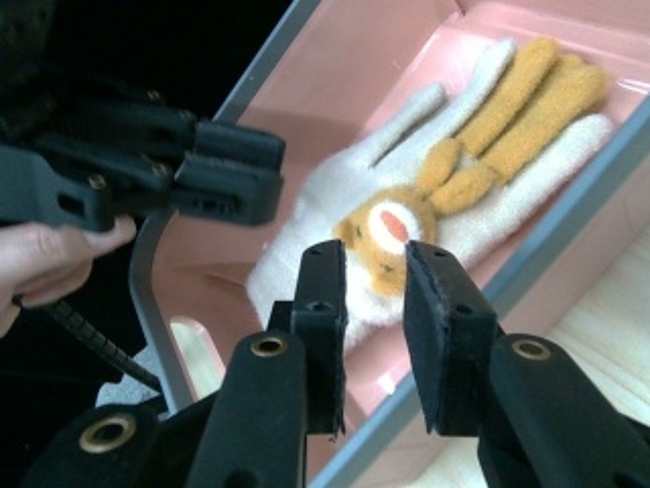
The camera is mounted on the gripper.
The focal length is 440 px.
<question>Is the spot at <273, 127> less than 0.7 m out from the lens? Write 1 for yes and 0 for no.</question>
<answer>1</answer>
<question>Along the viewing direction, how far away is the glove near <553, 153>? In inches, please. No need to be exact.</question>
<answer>7 in</answer>
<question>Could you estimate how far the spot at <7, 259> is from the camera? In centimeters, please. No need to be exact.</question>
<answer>17 cm</answer>
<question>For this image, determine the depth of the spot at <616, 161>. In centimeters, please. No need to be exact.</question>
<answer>11 cm</answer>
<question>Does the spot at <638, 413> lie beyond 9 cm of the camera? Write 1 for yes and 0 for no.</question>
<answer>1</answer>
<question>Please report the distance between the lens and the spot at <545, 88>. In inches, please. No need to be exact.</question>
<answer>8 in</answer>
